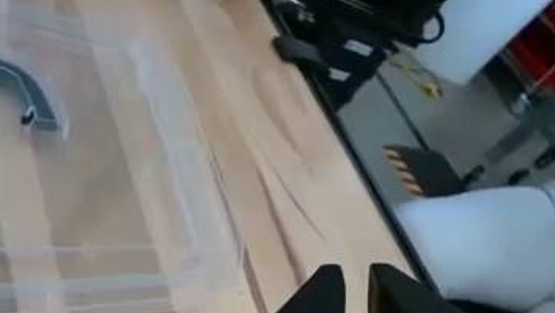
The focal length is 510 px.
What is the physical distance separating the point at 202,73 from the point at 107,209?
15.0 cm

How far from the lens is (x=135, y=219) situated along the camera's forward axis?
0.24 m

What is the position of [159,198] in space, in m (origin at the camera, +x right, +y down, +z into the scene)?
(-0.059, 0.022, 0.259)

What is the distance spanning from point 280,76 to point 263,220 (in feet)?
0.55

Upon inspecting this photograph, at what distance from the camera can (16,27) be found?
28.6 cm

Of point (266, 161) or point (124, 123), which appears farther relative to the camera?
point (266, 161)

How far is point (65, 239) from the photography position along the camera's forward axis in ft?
0.70

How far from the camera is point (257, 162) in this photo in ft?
1.07

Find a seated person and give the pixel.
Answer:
(499, 243)

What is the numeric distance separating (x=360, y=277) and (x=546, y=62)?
2.96 metres

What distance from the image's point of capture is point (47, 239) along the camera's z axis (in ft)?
0.69

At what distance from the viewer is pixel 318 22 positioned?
583 millimetres

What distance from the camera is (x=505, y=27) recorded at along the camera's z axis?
2643 mm

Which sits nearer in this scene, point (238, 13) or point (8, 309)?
point (8, 309)

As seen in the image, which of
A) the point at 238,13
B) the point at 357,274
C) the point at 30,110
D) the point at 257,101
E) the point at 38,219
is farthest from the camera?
the point at 238,13

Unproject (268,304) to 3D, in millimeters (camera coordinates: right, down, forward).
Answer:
(-5, 75, 253)

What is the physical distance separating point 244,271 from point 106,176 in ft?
0.27

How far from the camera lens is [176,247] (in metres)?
0.24
